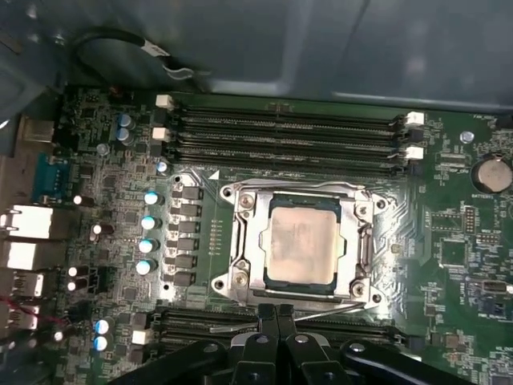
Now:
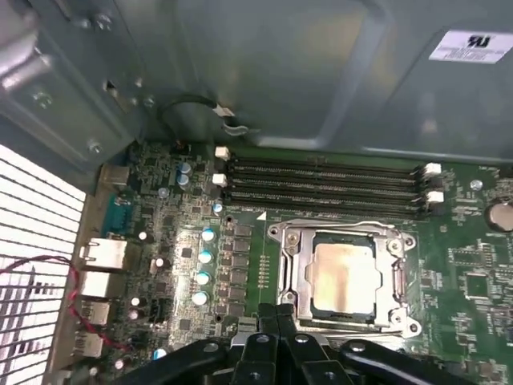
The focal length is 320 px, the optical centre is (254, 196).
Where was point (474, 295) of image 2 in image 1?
[449, 263]
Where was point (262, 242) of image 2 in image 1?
[214, 205]
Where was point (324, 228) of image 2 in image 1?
[283, 190]
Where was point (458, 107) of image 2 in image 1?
[444, 40]
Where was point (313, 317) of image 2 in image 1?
[267, 287]
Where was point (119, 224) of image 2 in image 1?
[53, 186]
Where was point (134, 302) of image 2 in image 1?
[71, 272]
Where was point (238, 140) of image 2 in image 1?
[187, 86]
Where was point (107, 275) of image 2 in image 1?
[34, 246]
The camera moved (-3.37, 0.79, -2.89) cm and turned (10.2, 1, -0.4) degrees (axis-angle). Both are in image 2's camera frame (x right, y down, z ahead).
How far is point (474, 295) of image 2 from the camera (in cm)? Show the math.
Match in image 1: (449, 263)
Lens distortion: small
Without the rotation = (449, 263) rotated by (-10.2, -1, 0.4) degrees = (451, 326)
Shift in y = 326 − 295 = 31 px
Pixels from centre = 326 − 196 = 130 px
Depth = (focal length × move down − pixels from centre × move ahead) / shift = (320 × 0.79 − 130 × (-2.89)) / 31 = (252.8 − (-375.7)) / 31 = 628.5 / 31 = 20.3 cm
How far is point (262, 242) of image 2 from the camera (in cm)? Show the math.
Match in image 1: (214, 205)
Lens distortion: small
Without the rotation = (214, 205) rotated by (-10.2, -1, 0.4) degrees = (207, 263)
Shift in x = 207 − 262 = -55 px
Pixels from centre = 207 − 254 = -47 px
Depth = (focal length × move right − pixels from centre × move ahead) / shift = (320 × (-3.37) − (-47) × (-2.89)) / (-55) = (-1078.4 − 135.83) / (-55) = -1214.23 / (-55) = 22.1 cm
